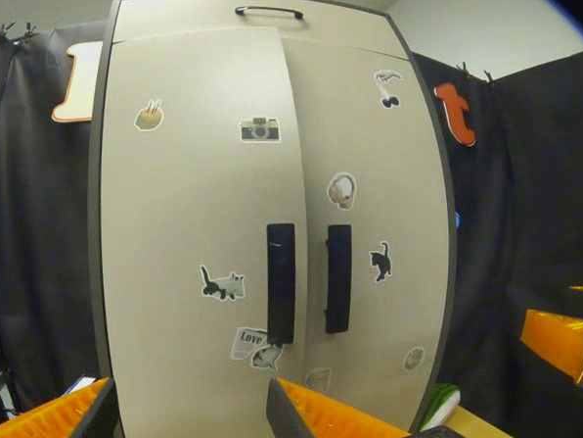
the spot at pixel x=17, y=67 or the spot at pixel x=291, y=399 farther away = The spot at pixel x=17, y=67
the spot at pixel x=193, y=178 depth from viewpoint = 31.7 centimeters
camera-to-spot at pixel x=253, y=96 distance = 32.2 centimeters
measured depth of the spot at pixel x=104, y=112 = 33.3 centimeters
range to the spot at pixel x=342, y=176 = 35.7 centimeters
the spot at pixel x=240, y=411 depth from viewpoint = 30.4 centimeters
